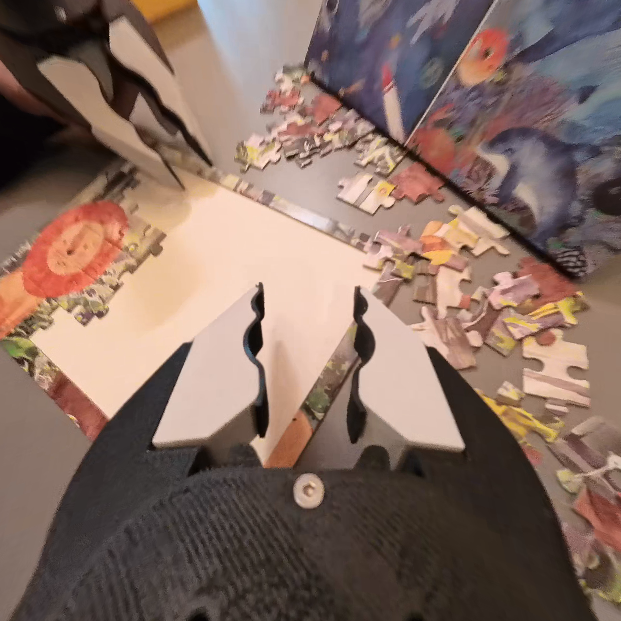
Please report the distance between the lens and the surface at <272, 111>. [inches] The surface at <272, 111> has a depth from the camera of 10.2 in.
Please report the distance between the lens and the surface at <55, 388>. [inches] The surface at <55, 388> has a depth from the camera of 7.2 in.
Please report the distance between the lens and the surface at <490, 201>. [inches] The surface at <490, 201> has a depth from the camera of 7.0 in.
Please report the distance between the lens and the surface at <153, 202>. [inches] The surface at <153, 202> has a depth from the camera of 9.2 in.
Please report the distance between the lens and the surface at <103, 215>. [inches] The surface at <103, 215> has a depth from the camera of 9.3 in.
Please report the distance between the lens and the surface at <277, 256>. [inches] The surface at <277, 256> has a depth from the camera of 7.8 in.
